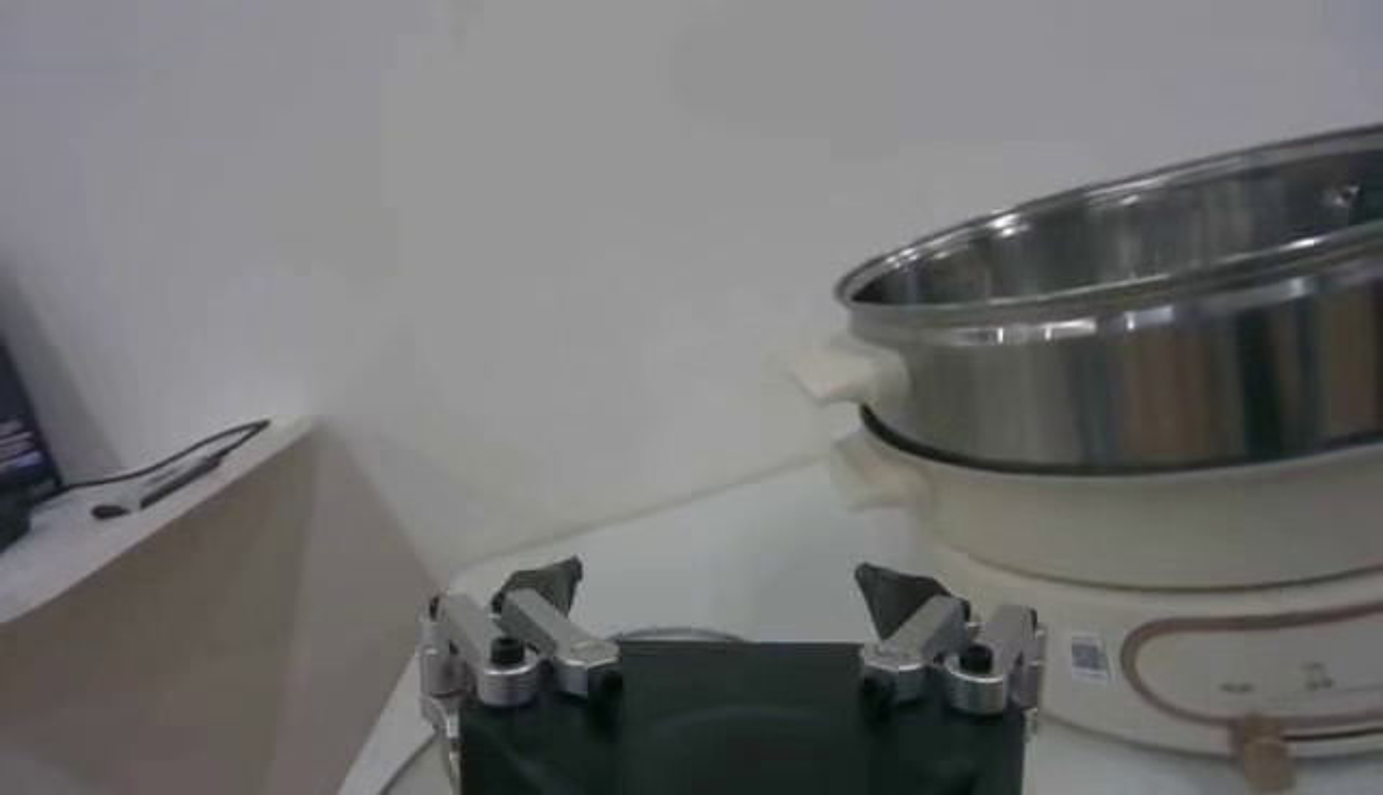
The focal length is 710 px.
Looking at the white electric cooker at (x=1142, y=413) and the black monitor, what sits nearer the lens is the white electric cooker.
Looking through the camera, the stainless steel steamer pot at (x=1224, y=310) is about 240 millimeters away.
